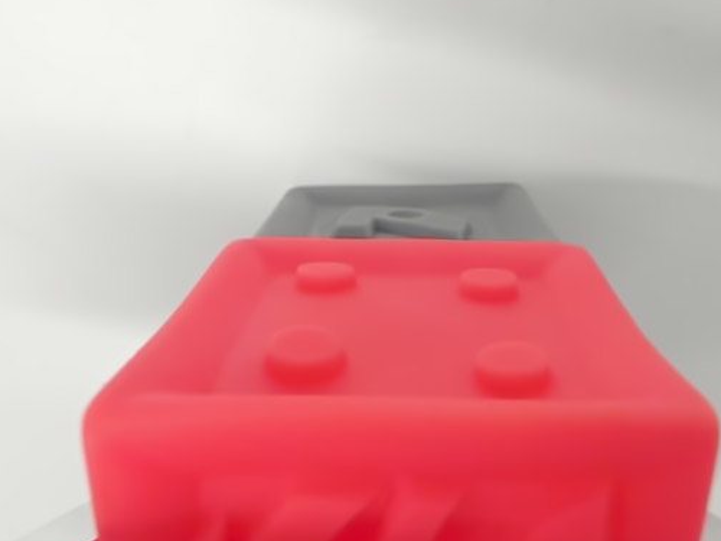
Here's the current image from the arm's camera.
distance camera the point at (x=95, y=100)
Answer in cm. ~16.8 centimeters
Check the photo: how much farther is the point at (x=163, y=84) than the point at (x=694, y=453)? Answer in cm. ~10.0 centimeters
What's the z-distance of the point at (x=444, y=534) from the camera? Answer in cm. ~6.9 centimeters
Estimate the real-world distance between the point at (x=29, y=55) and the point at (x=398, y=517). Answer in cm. ~14.2 centimeters
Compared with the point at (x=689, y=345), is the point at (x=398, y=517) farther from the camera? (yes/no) no
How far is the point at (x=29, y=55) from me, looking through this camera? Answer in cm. ~16.6 centimeters
